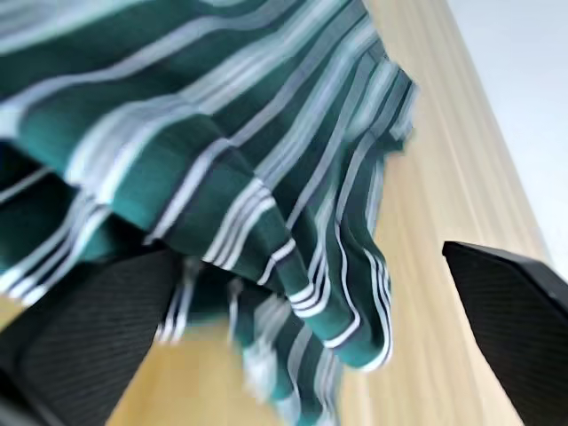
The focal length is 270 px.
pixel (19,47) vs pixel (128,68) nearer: pixel (19,47)
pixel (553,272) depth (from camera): 0.062m
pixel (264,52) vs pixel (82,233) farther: pixel (264,52)
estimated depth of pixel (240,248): 0.082m
